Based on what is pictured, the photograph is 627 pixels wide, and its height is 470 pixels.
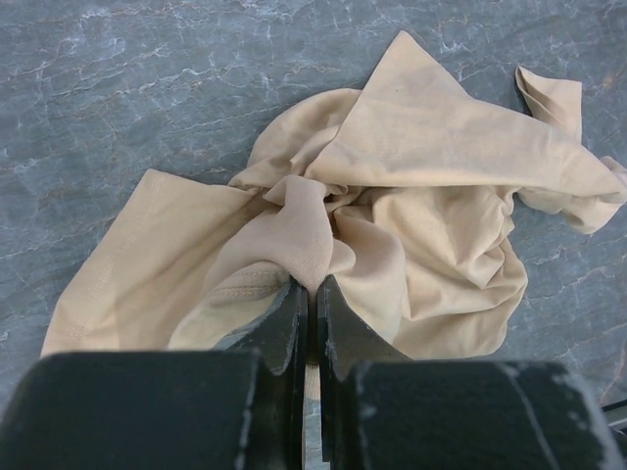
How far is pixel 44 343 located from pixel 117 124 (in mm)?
171

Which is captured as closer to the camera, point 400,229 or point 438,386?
point 438,386

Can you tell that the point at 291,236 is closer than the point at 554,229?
Yes

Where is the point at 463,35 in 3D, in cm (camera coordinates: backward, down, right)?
(-37.9, -20.0, 14.4)

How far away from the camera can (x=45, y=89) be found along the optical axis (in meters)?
0.283

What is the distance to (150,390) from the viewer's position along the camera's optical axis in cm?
3.2

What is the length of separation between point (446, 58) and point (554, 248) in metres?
0.232

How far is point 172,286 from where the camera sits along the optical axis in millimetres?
295

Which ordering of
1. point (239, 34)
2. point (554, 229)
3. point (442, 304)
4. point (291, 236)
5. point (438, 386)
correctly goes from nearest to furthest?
point (438, 386) → point (291, 236) → point (442, 304) → point (239, 34) → point (554, 229)

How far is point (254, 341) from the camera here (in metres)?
0.083

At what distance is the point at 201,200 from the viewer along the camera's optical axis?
11.66 inches

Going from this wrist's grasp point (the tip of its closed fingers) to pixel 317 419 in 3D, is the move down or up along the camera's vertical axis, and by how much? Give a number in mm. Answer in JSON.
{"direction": "down", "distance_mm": 32}

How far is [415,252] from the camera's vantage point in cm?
28.4

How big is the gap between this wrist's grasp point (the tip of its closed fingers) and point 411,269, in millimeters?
147

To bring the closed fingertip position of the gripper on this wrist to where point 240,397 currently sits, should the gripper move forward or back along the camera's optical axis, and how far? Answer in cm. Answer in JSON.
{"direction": "back", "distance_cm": 11.7}

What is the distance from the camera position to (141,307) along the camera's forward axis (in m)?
0.290

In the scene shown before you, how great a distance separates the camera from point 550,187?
29.0 cm

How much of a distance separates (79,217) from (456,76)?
359mm

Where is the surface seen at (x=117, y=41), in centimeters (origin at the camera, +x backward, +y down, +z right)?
(-29.5, -15.2, -15.7)

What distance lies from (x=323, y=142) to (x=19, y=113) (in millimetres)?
225

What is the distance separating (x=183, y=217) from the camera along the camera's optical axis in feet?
0.964

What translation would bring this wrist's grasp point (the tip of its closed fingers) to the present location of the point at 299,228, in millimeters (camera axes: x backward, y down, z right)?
(-12, -22, -7)

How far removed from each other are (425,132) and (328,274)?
0.204 meters

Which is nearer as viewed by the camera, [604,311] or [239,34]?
[239,34]

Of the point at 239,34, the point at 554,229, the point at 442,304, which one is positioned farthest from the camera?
the point at 554,229

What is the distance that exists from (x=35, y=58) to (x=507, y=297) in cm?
41.2

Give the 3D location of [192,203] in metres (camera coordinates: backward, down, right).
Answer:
(-0.296, -0.026, -0.098)
